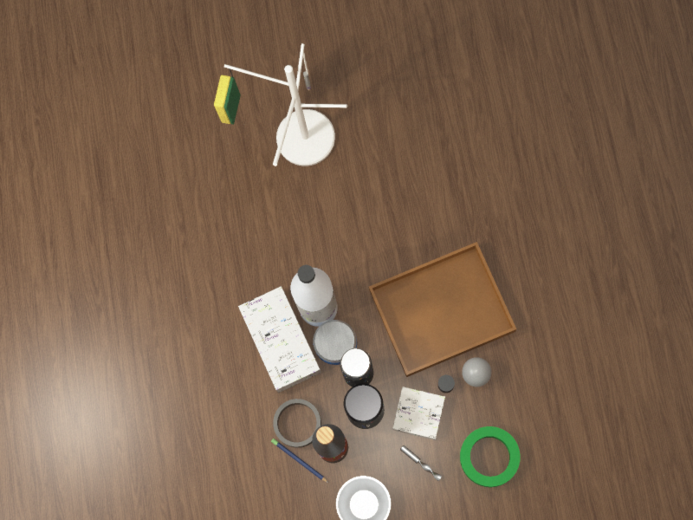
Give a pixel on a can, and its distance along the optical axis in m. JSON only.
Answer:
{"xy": [364, 406], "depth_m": 2.365}

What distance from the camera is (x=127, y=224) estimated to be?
2.588 metres

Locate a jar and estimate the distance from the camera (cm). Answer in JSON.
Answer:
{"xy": [357, 367], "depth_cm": 235.8}

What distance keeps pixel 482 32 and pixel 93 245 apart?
0.916 m

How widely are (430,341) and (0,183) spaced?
3.091ft

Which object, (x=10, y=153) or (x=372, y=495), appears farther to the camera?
(x=10, y=153)

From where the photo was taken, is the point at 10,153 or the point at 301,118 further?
the point at 10,153

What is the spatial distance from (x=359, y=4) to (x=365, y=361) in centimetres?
79.2

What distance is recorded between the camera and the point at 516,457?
2.413m

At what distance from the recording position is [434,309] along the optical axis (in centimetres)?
251.0

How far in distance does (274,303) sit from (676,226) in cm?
81.2

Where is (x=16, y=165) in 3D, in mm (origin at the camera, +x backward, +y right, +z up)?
(-2631, -684, 196)

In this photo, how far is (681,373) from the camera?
2459 mm

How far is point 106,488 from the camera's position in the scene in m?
2.463

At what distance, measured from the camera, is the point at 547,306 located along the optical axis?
8.213 feet

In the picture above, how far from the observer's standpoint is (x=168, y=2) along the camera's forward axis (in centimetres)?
270.1

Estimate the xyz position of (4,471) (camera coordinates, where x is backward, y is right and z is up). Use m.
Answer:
(-2.481, -0.667, -0.413)

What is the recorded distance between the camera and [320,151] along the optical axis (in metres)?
2.589
